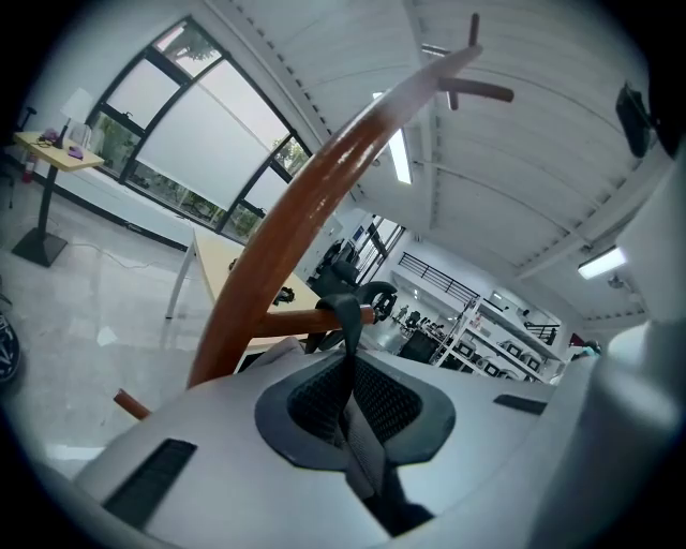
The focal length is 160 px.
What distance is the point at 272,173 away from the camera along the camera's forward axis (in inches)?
85.92

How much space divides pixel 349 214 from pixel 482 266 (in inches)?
114.04

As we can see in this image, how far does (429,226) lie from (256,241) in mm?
2930

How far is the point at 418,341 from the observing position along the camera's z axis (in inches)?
85.29

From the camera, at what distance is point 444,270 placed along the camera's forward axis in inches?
144.03

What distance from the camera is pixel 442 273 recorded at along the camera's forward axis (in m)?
3.625

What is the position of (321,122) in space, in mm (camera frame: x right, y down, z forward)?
(-366, -2191, 1852)

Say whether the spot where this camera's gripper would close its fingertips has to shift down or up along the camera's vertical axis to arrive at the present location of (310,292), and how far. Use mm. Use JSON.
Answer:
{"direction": "down", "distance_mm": 103}

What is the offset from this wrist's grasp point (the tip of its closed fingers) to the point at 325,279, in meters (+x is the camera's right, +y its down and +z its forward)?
(-0.216, 0.017, 1.495)

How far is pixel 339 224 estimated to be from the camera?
9.429ft

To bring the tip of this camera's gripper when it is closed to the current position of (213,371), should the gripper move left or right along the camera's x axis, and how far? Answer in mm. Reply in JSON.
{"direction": "left", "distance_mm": 93}

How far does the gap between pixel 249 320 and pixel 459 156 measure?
6.728 ft

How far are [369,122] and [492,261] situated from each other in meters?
3.178

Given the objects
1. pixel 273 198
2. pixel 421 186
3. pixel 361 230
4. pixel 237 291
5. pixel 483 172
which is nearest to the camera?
pixel 237 291

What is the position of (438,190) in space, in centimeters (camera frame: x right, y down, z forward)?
(125.5, -111.1, 187.8)

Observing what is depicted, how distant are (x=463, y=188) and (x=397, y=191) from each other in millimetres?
1156

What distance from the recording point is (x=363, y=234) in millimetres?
4074

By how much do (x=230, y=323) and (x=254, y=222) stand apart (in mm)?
2945

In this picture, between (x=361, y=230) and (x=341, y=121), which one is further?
(x=361, y=230)

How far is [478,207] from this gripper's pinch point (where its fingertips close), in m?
2.407

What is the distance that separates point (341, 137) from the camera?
0.080 meters

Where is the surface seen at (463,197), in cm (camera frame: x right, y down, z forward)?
(148.1, -94.1, 167.3)

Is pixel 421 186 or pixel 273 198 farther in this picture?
pixel 273 198

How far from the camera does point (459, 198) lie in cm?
174.7

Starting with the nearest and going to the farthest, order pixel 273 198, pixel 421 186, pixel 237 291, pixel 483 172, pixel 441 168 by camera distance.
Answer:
pixel 237 291, pixel 483 172, pixel 441 168, pixel 421 186, pixel 273 198

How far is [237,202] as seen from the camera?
2.036m

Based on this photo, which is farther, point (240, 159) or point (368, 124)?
point (240, 159)
